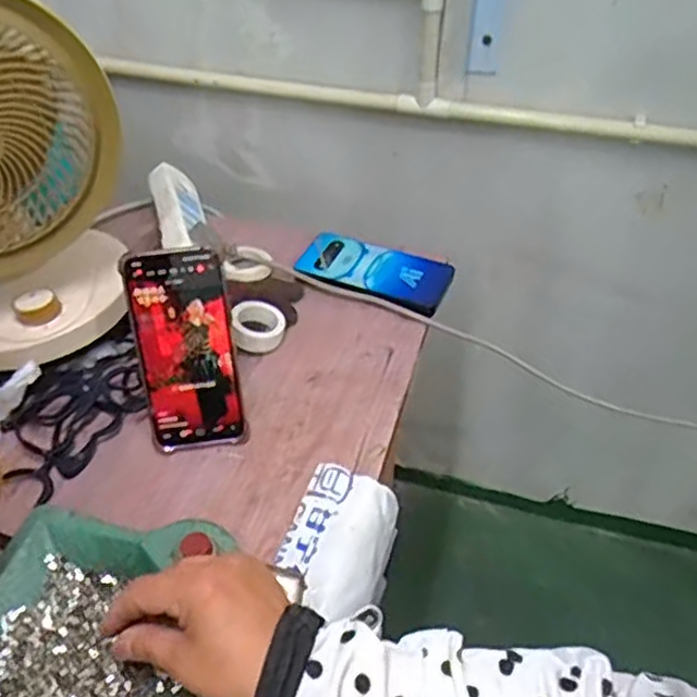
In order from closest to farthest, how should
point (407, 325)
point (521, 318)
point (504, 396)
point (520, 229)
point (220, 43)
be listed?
point (407, 325) → point (220, 43) → point (520, 229) → point (521, 318) → point (504, 396)

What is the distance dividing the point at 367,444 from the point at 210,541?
0.633 feet

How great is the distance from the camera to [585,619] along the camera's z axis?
1332mm

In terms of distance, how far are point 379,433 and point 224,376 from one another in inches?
5.59

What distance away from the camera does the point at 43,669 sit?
1.323 feet

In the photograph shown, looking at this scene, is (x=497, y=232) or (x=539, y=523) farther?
(x=539, y=523)

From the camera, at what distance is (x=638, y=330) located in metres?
1.077

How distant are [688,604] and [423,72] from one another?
43.58 inches

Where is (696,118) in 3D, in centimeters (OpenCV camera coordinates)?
(40.3, -26.7, 80.8)

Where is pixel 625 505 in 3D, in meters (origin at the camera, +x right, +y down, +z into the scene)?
(0.521, 0.296, 1.311)

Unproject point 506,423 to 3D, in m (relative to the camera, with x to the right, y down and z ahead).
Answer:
(0.293, 0.138, 1.290)

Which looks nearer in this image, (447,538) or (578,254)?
(578,254)

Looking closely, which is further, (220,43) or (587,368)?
(587,368)

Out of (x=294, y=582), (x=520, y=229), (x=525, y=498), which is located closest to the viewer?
(x=294, y=582)

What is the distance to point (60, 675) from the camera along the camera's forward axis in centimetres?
39.8

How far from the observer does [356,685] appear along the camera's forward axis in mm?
351

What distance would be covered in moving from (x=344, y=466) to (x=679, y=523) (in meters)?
0.991

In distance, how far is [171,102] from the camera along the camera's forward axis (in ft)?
3.211

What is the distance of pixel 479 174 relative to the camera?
3.093ft

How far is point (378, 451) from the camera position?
59.0 centimetres

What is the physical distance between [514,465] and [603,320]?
384 millimetres

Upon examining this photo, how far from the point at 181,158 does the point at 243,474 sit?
2.089ft

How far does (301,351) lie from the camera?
0.677 meters
